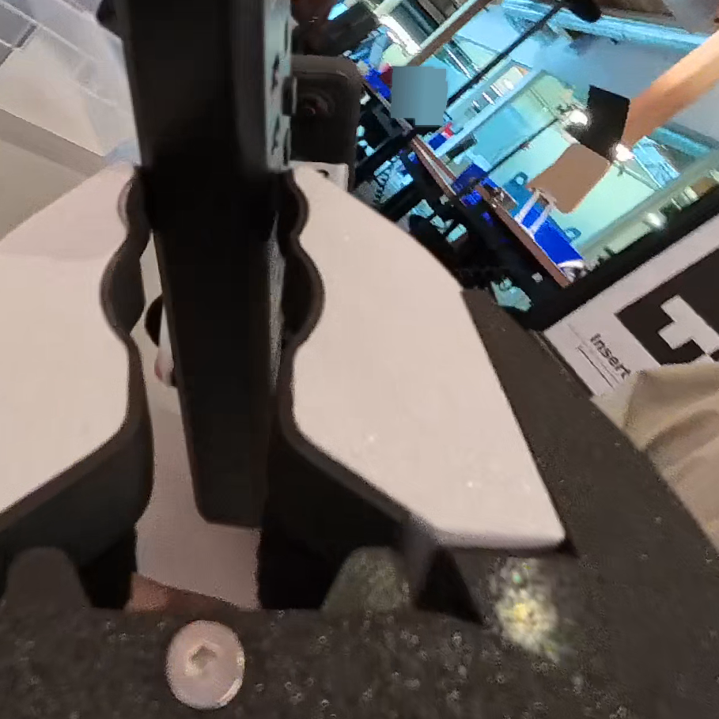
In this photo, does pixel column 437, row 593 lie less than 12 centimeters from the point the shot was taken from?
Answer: Yes
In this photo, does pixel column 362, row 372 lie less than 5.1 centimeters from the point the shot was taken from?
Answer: No
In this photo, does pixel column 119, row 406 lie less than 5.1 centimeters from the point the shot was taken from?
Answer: No
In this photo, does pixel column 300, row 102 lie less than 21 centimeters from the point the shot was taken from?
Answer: No
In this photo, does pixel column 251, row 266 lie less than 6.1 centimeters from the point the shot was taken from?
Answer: No
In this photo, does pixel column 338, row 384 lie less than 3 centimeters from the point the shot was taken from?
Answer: No
